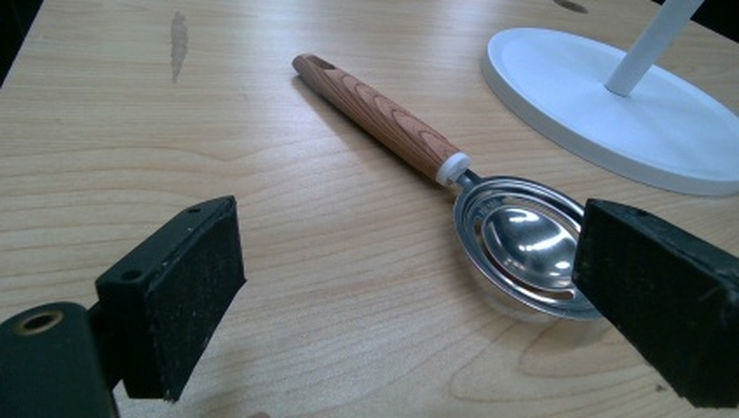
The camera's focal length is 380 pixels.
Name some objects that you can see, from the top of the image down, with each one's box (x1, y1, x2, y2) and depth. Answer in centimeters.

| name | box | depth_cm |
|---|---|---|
| white round stand | [481, 28, 739, 195] | 25.7 |
| metal egg separator | [293, 54, 600, 319] | 15.4 |

